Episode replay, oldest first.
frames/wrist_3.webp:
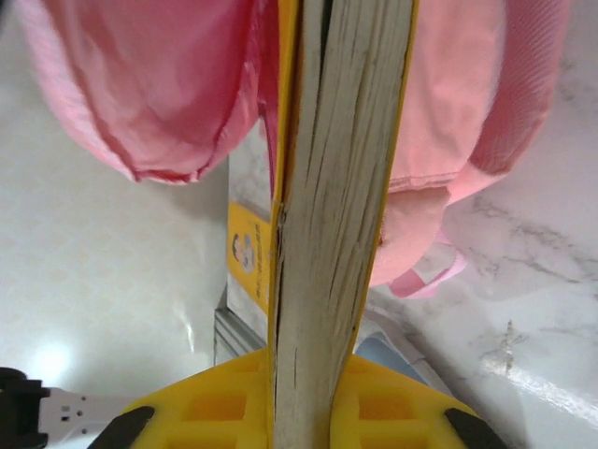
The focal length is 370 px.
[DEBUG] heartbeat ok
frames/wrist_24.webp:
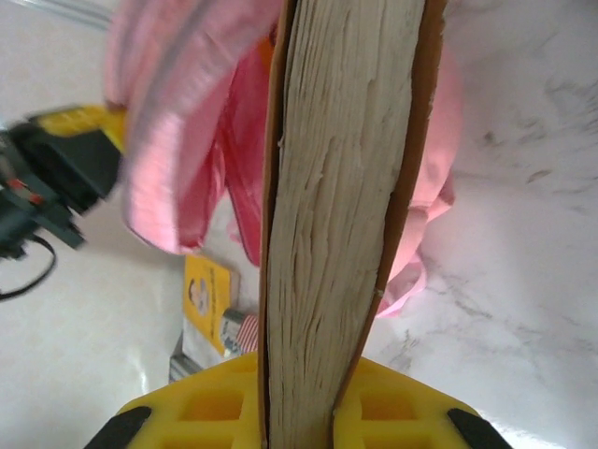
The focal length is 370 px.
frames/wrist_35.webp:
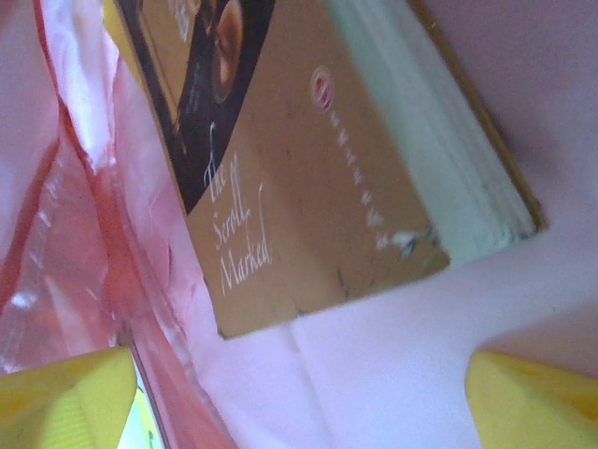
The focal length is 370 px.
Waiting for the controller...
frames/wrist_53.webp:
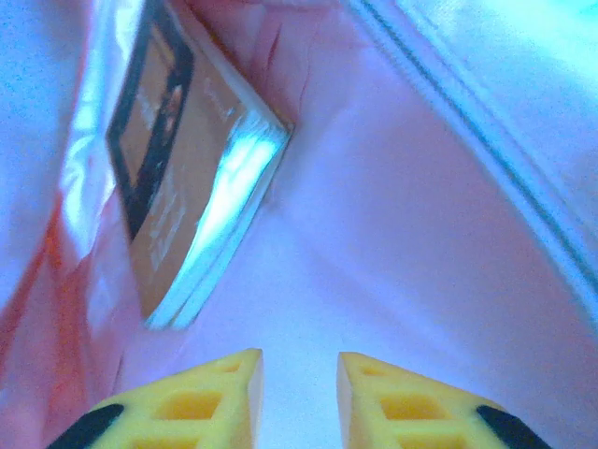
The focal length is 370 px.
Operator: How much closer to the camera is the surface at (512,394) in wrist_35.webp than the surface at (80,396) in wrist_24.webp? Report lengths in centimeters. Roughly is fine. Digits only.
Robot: 67
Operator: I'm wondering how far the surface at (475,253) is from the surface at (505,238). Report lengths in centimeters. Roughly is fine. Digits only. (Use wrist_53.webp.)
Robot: 1
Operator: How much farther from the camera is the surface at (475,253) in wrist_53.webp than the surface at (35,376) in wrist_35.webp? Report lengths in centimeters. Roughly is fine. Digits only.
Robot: 6
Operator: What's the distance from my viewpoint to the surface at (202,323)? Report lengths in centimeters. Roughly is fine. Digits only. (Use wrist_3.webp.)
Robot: 83
